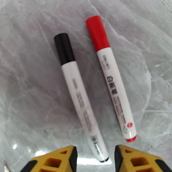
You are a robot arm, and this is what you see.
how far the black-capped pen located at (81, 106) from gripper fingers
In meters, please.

0.042 meters

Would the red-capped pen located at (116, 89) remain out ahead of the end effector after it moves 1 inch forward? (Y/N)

Y

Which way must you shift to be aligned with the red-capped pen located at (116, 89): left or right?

right

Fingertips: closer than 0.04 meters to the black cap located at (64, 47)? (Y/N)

N

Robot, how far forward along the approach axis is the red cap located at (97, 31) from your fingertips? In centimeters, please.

6.8 centimeters

